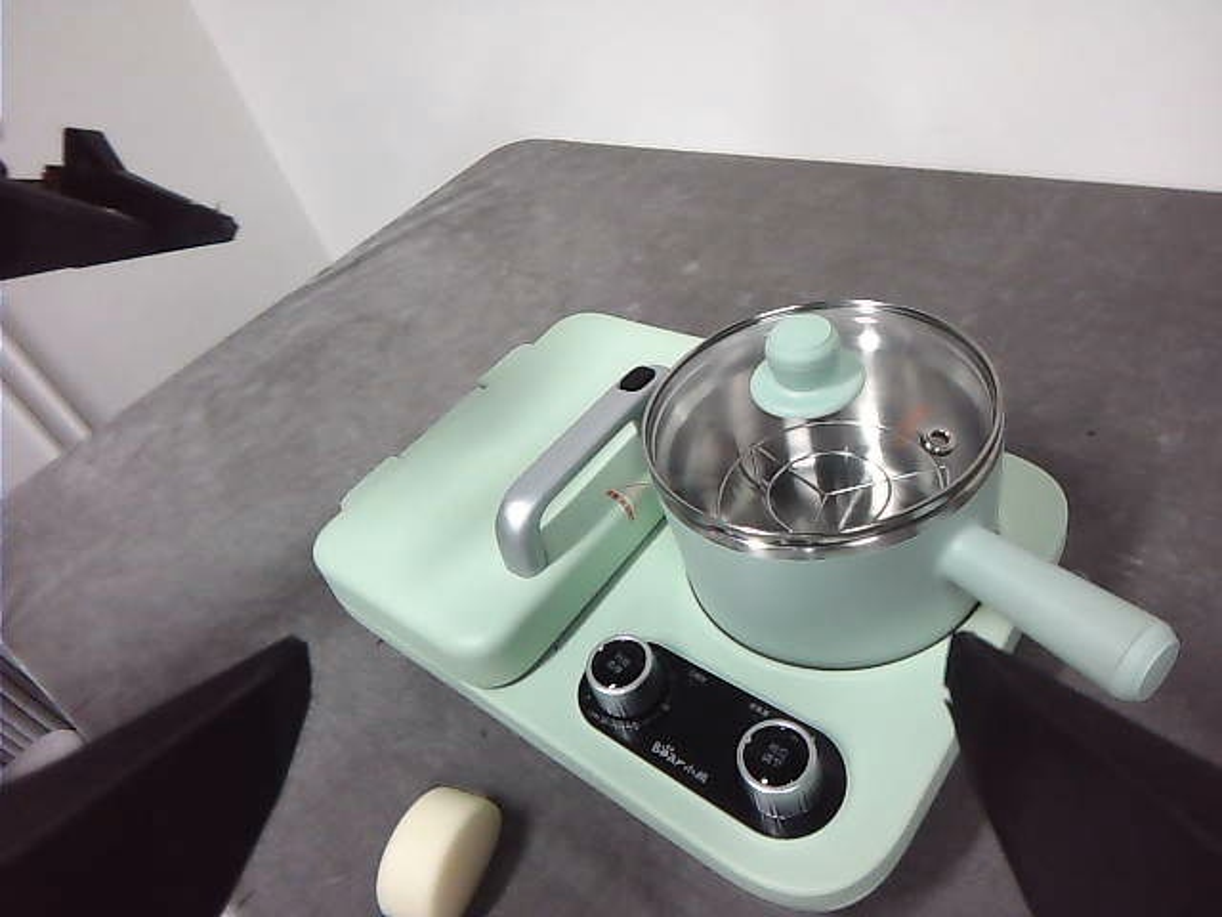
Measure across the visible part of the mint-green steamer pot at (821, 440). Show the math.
Real size ~ 17.2 cm
Opposite edges: (829, 667), (865, 302)
Size in pixels = sqrt((865 - 829)**2 + (667 - 302)**2) = 367 px
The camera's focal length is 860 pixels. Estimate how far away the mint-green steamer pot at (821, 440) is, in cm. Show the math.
Distance = focal length * real size / size in pixels = 860 * 17.2 / 367 = 40.3 cm
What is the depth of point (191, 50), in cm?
134.7
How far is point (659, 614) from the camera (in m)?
0.439
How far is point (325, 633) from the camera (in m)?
0.562
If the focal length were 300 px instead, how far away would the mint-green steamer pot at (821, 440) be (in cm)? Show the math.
Distance = focal length * real size / size in pixels = 300 * 17.2 / 367 = 14.1 cm
